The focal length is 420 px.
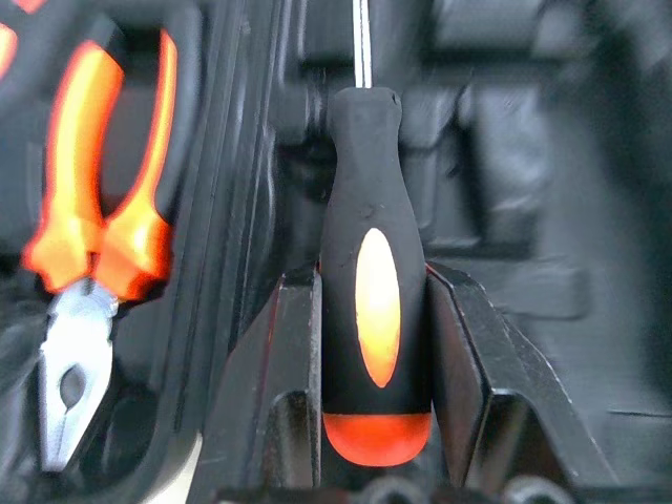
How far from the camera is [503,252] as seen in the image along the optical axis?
11.5 cm

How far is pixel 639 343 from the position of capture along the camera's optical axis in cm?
10.9

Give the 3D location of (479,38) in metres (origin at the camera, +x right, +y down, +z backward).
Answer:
(0.047, -0.070, -0.132)

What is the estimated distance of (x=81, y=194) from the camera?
124mm

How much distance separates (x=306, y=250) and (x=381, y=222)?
40 mm

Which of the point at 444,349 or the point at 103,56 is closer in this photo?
the point at 444,349

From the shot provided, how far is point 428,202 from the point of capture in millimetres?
120

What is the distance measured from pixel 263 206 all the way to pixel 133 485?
7.9 cm

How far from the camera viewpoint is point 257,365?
0.062 meters

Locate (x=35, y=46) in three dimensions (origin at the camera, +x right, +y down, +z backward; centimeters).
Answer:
(-10.3, -7.1, -14.0)

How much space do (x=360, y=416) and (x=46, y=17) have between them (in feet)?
0.555

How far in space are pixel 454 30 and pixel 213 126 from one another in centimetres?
8.4

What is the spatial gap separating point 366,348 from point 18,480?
0.098 metres

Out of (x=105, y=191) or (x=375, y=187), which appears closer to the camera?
(x=375, y=187)

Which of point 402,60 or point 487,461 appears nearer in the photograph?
point 487,461

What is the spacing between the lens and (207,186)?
0.120 metres

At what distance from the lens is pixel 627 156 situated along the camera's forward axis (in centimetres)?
12.0

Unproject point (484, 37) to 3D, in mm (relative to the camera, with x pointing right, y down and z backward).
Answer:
(49, -70, -132)

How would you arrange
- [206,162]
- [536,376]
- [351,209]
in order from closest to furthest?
[536,376], [351,209], [206,162]

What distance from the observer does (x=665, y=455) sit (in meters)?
0.099

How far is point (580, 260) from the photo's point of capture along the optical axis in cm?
11.5

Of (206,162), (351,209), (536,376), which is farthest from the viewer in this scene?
(206,162)
